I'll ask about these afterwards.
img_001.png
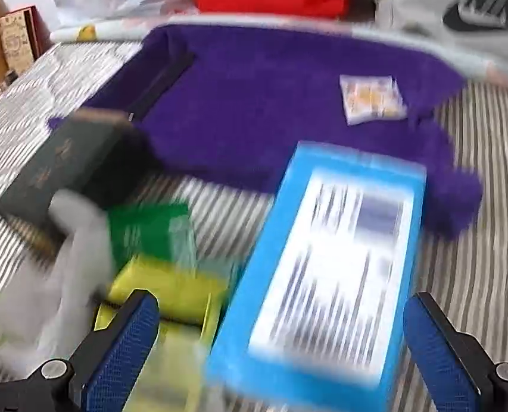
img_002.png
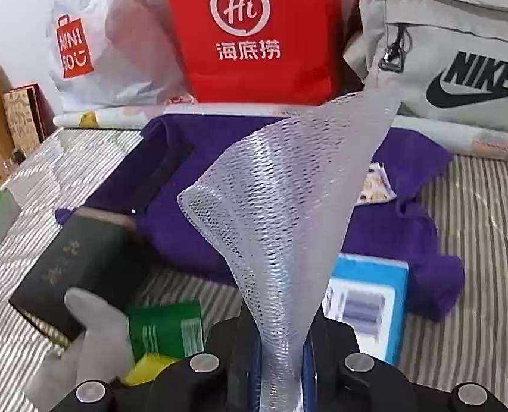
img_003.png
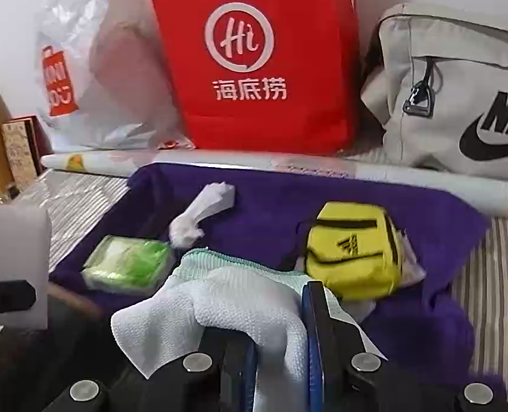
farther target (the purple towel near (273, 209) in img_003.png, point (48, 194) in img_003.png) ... point (48, 194) in img_003.png
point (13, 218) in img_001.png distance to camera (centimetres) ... 23.0
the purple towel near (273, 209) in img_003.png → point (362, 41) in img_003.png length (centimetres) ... 24.7
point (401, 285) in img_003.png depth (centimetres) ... 26.7
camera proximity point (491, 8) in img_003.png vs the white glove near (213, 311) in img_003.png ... white glove near (213, 311) in img_003.png
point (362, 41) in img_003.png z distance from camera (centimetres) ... 41.7
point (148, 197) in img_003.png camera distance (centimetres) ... 40.8
